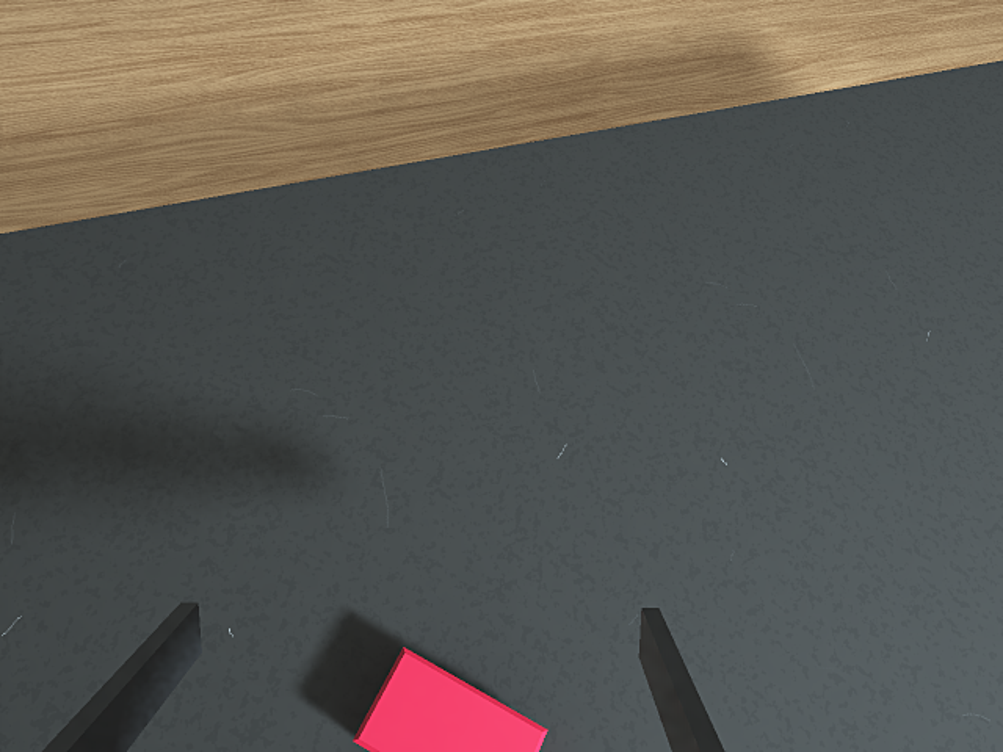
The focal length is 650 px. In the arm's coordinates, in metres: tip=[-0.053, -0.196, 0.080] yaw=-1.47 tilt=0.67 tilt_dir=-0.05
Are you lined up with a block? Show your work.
Block: at (441, 715)
Spot straight below the gripper: (417, 654)
Offset right in the image ≈ 0.009 m
Offset up in the image ≈ -0.019 m
Image right, in the arm's axes = (cos(yaw), sin(yaw)) = (cos(-1.47), sin(-1.47)) = (0.101, -0.995)
Image up, in the arm's axes = (-sin(yaw), cos(yaw)) = (0.995, 0.101)
Move = offset right * image right + offset up * image up = 0.009 * (0.101, -0.995) + (-0.019) * (0.995, 0.101) = (-0.018, -0.011) m
New position = tip + move = (-0.053, -0.196) + (-0.018, -0.011) = (-0.071, -0.207) m
Length of the move = sqrt((-0.018)^2 + (-0.011)^2) = 0.021 m
Lined up (within 0.02 m)? 0.021 >= 0.02, so no
